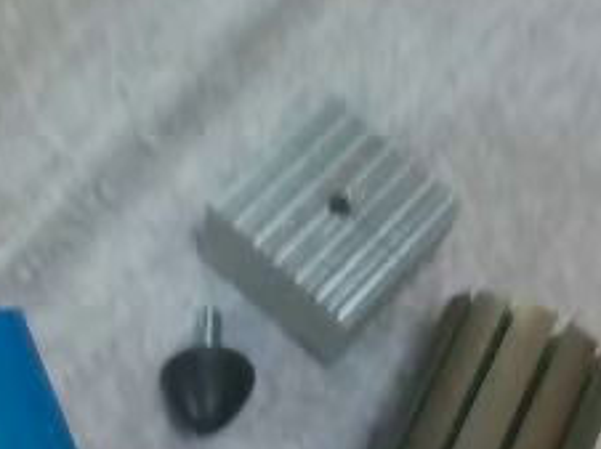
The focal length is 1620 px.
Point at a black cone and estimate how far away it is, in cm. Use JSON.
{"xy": [206, 386], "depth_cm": 32.7}
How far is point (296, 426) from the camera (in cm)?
34.1
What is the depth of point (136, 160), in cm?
35.7
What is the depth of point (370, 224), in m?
0.339
